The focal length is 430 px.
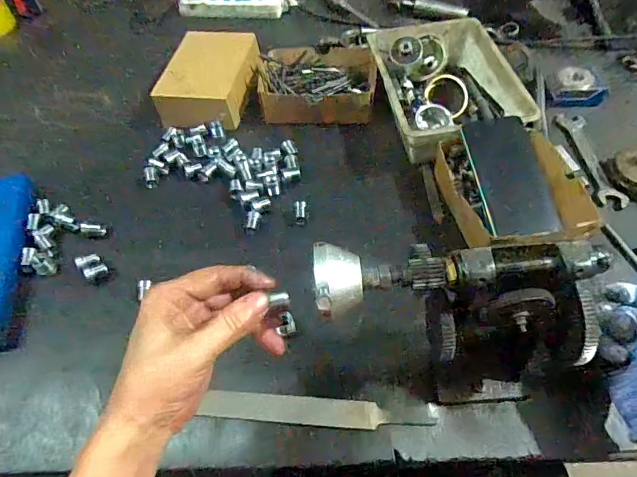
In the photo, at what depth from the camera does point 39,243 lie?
1.711 ft

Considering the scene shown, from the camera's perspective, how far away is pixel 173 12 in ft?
2.752

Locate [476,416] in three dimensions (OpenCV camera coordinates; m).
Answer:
(0.144, 0.162, 0.396)

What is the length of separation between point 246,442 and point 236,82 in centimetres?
49.3

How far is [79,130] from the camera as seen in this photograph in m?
0.675

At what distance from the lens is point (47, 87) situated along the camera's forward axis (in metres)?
0.665

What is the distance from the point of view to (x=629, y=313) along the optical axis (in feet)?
1.213

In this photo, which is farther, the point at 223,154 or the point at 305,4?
the point at 305,4

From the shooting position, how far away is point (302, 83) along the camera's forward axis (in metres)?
0.663

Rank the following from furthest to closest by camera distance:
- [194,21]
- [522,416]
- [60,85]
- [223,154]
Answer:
[194,21], [60,85], [223,154], [522,416]

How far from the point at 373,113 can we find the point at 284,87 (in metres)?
0.143

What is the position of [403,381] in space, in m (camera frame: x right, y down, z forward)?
(0.079, 0.134, 0.406)

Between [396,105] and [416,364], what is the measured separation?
1.136 feet

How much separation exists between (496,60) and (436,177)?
0.205 m

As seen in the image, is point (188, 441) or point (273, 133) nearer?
point (188, 441)

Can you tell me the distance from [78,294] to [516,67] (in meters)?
0.728

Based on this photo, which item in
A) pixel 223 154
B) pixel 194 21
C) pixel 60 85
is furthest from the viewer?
pixel 194 21

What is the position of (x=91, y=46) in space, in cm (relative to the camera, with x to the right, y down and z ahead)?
(-38.7, -32.8, 74.1)

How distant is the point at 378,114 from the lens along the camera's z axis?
622 millimetres

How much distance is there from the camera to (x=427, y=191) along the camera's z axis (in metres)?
0.567

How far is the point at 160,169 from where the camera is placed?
60.5 cm

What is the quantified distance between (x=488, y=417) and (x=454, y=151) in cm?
31.3

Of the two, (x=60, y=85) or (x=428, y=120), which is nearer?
(x=428, y=120)
